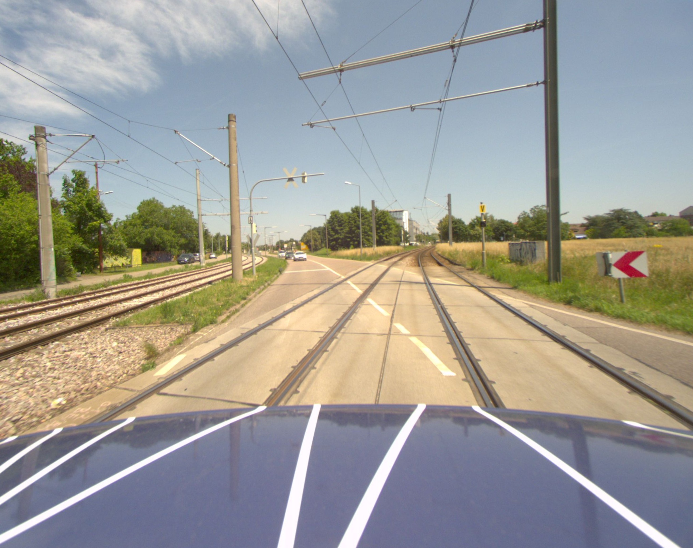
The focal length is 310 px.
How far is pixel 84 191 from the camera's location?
985 inches

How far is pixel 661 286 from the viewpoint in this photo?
7.93 m

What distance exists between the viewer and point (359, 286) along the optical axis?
13.8 meters

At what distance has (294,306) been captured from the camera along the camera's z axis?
8.61 m

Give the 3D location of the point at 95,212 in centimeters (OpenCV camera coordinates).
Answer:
(-2117, -515, 2385)

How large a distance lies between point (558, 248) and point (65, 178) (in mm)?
34960

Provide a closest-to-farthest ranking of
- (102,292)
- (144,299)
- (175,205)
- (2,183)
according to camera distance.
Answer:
(144,299)
(102,292)
(2,183)
(175,205)

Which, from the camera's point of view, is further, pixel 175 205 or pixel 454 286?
pixel 175 205

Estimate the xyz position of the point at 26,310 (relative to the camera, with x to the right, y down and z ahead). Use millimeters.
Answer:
(-11305, 1318, 10019)

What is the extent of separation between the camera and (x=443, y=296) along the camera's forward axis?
1089cm

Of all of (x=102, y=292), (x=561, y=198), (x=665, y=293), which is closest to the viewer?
(x=665, y=293)

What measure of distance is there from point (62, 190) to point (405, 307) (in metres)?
32.0

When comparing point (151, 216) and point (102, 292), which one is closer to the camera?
point (102, 292)

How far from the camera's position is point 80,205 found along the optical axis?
2232 cm

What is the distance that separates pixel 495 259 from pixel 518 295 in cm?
1014

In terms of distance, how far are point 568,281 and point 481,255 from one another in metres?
10.1

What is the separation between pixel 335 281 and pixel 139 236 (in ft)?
187

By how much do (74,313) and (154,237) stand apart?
56854mm

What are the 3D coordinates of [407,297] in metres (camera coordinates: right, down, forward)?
(2.00, 0.76, 10.84)

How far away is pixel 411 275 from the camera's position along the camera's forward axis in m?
18.6

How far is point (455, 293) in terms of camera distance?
1157 centimetres

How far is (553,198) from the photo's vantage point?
8.96 meters

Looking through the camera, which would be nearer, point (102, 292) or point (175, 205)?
point (102, 292)
